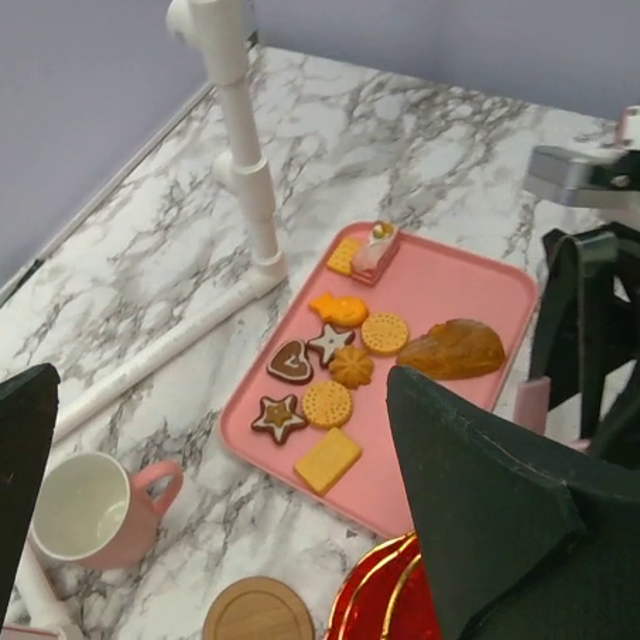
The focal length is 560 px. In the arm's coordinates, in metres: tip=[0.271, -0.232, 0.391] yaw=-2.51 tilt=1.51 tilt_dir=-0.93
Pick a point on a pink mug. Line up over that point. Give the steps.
Pink mug: pixel (95, 520)
Spot straight below the gripper: (323, 600)
Offset right in the picture ≈ -0.196 m
Offset up in the picture ≈ 0.066 m
Picture right, in the arm's axes = (cos(yaw), sin(yaw)) = (cos(-2.51), sin(-2.51)) = (-0.807, -0.590)
Picture up, in the arm's axes = (-sin(yaw), cos(yaw)) = (0.590, -0.807)
Move = offset right · picture right + offset up · picture up = -0.196 · (-0.807, -0.590) + 0.066 · (0.590, -0.807) = (0.197, 0.062) m
Goal = tip + move = (0.271, -0.232) + (0.197, 0.062) = (0.468, -0.170) m
Length of the move = √(0.197² + 0.062²) = 0.207 m
Lined up before the move (within 0.02 m)? 0.207 ≥ 0.02, so no
